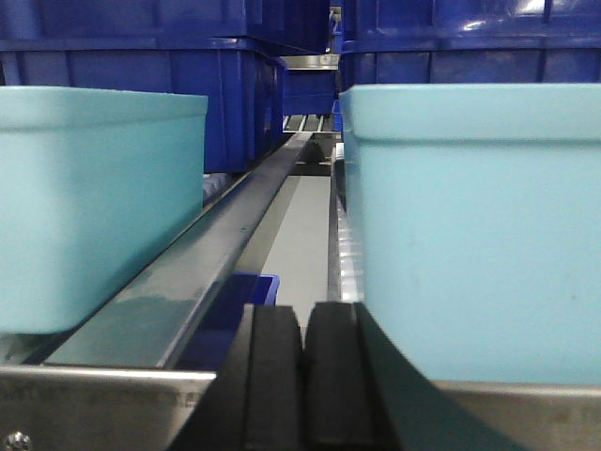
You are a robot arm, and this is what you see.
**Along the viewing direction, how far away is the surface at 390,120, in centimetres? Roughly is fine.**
19 centimetres

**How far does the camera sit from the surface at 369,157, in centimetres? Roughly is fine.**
20 centimetres

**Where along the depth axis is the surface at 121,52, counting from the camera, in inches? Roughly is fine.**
23 inches

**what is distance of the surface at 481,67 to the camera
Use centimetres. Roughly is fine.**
58 centimetres

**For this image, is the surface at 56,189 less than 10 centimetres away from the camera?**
No

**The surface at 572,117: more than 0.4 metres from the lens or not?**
No

